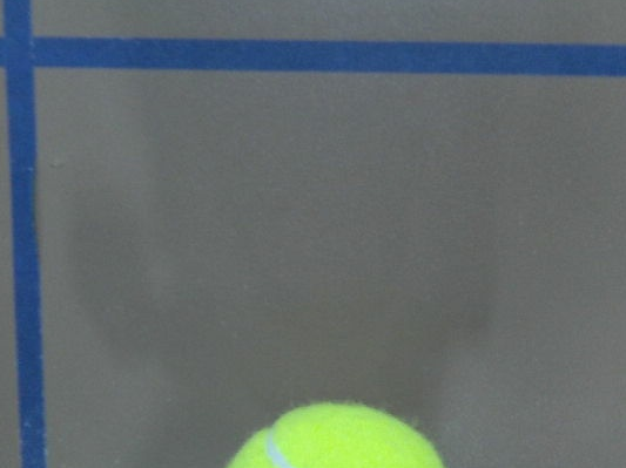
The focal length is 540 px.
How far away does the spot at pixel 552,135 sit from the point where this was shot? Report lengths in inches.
7.4 in
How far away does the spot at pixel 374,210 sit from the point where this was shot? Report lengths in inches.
7.5 in
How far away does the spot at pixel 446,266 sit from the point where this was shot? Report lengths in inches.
7.6 in
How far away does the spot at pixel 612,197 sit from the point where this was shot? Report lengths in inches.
7.5 in
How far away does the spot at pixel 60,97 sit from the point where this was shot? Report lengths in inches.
7.4 in
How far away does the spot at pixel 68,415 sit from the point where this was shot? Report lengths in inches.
7.8 in
